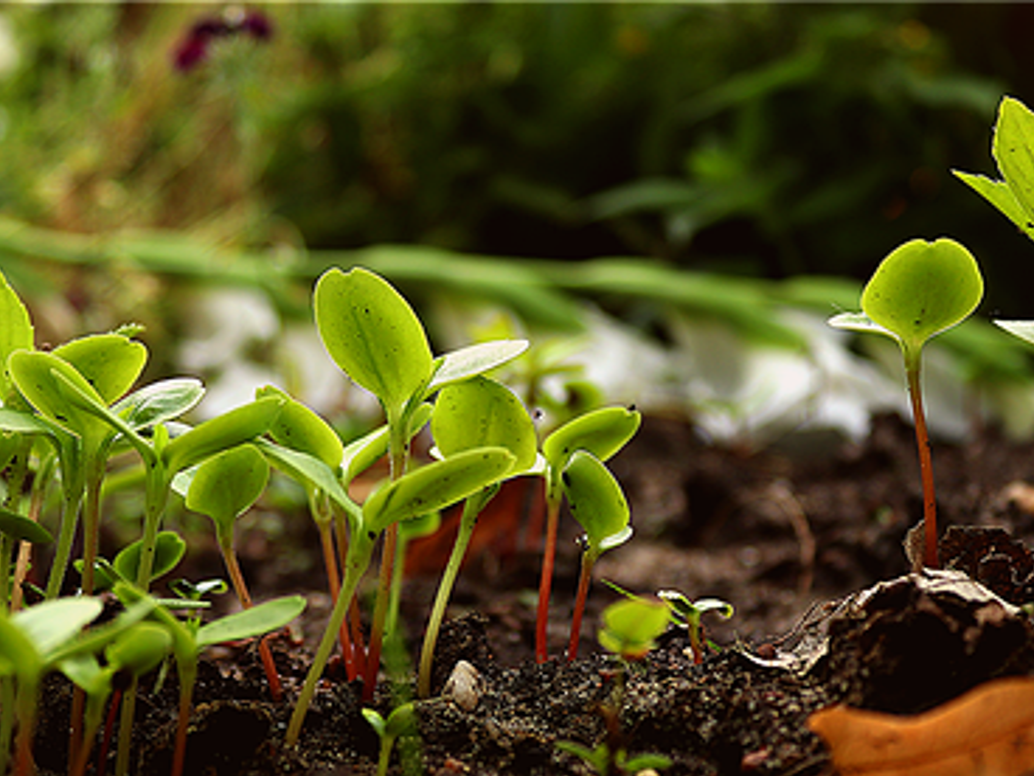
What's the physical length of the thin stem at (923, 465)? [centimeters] 3.4
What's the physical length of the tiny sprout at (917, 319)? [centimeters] 4.7
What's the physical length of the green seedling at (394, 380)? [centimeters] 6.1
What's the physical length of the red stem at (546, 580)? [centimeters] 2.9
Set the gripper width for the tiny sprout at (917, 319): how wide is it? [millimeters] 20
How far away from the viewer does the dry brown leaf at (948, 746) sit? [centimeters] 19.5
